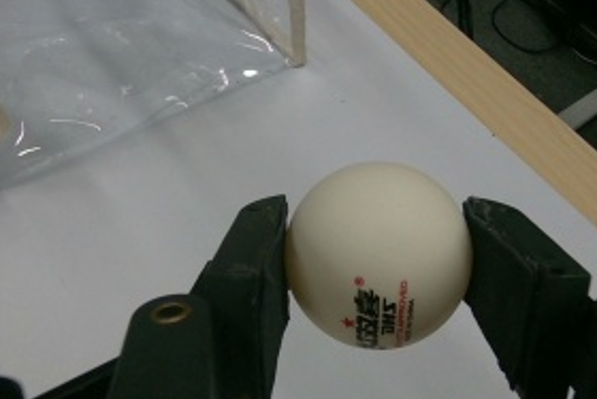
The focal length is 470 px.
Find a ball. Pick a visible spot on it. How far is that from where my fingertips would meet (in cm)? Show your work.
Where the fingertips would meet: at (374, 233), depth ≈ 11.2 cm
Ball: at (378, 261), depth ≈ 8.1 cm
Forward = object depth − fingertip depth = 8.1 − 11.2 = -3.1 cm
Right of the fingertips ≈ -0.2 cm
Down from the fingertips ≈ 0.3 cm
Distance = √(forward² + right² + down²) = √((-3.1)² + (-0.2)² + 0.3²) = 3.1 cm
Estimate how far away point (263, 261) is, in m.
0.075
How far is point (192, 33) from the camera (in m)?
0.346
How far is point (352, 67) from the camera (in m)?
0.361
